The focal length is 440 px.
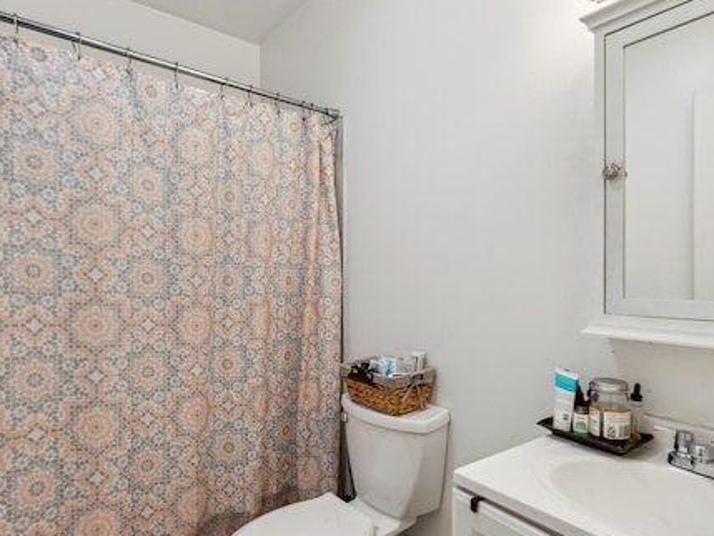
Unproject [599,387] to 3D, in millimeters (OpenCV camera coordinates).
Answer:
(542, 265, 985)

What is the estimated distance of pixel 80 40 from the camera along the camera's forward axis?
1359 millimetres

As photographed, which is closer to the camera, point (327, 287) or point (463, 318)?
point (463, 318)

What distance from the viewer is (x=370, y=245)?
179 centimetres

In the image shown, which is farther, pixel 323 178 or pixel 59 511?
pixel 323 178

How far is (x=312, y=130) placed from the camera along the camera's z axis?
6.12ft

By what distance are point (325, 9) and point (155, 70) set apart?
89 centimetres

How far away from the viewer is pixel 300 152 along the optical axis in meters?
1.85

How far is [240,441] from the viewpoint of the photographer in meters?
1.70

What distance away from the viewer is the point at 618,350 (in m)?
1.03

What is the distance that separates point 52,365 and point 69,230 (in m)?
0.41

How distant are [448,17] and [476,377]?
1160mm

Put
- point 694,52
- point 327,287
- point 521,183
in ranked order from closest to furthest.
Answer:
point 694,52 < point 521,183 < point 327,287

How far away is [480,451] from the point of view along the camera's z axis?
1353 millimetres

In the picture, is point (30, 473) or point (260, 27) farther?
point (260, 27)

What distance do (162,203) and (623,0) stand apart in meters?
1.42

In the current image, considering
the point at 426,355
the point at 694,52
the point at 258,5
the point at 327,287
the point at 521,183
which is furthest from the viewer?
the point at 258,5

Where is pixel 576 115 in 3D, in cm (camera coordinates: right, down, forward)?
(56, -39, 112)

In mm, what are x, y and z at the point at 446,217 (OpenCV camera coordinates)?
(296, -167, 1459)

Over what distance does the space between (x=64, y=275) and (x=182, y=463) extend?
75cm

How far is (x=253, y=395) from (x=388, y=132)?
3.72ft

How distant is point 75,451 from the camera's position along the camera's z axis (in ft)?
4.53

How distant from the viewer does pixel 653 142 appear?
0.96 metres
